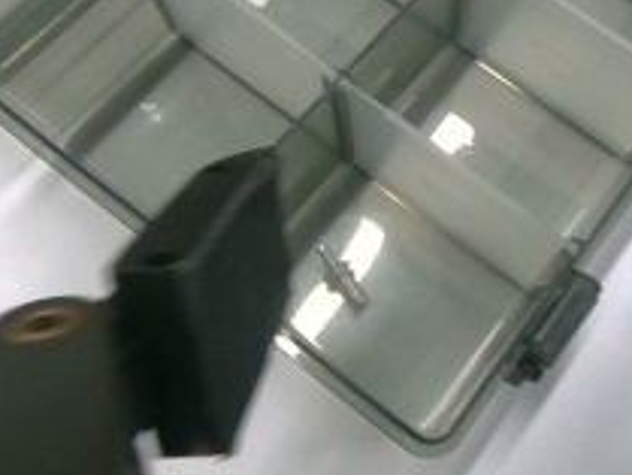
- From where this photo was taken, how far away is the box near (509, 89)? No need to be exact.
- Around 18cm.
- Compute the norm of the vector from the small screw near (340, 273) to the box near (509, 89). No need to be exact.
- Around 7cm.
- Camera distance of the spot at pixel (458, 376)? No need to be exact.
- Around 16cm.
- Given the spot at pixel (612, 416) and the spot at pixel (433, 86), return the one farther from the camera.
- The spot at pixel (433, 86).
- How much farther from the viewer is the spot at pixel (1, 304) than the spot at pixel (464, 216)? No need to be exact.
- Around 3cm.
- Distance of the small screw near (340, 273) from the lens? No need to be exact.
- Around 17cm.
